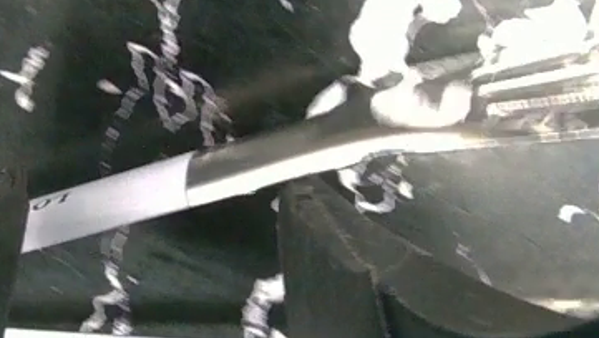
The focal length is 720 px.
(1) What depth would a depth sensor at the camera report for the surface at (165, 161), in cm?
Solution: About 16.8 cm.
(2) What depth would a depth sensor at the camera report for the surface at (186, 111), in cm?
Solution: About 16.3 cm.
(3) What depth would a depth sensor at the camera report for the surface at (7, 156), in cm?
Solution: About 16.9 cm.
(4) What depth would a depth sensor at the camera report for the surface at (458, 191), in cm?
Solution: About 17.1 cm.
